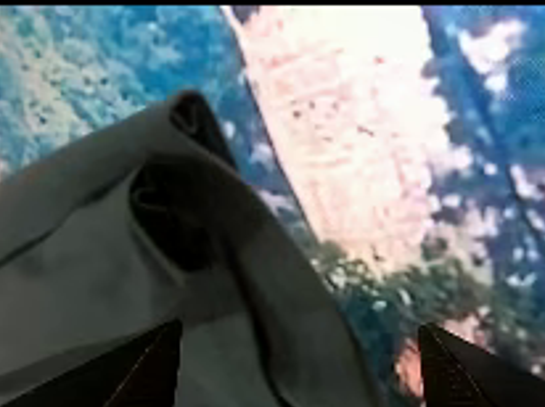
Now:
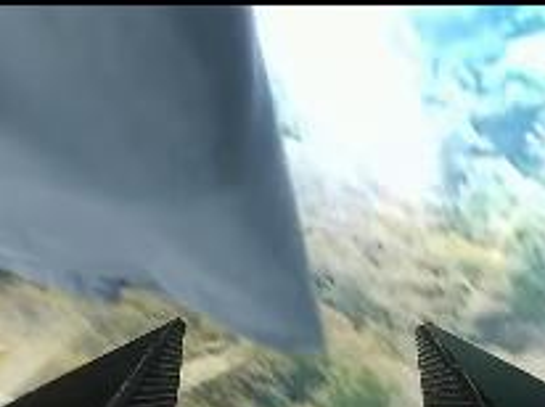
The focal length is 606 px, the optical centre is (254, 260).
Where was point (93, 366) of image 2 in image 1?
on the gripper
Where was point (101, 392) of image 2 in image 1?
on the gripper
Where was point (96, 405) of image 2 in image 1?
on the gripper
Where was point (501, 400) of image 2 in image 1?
on the gripper
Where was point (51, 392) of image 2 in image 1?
on the gripper
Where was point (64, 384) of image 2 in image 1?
on the gripper
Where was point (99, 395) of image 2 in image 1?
on the gripper
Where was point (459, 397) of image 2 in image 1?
on the gripper
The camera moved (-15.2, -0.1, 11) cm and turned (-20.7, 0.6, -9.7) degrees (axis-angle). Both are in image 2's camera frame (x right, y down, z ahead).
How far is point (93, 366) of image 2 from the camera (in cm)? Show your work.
Match in image 1: it moves with the camera, so can't triangulate
Estimated depth ≈ 14.0 cm
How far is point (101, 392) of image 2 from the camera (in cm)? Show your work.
Match in image 1: it moves with the camera, so can't triangulate
Estimated depth ≈ 12.9 cm
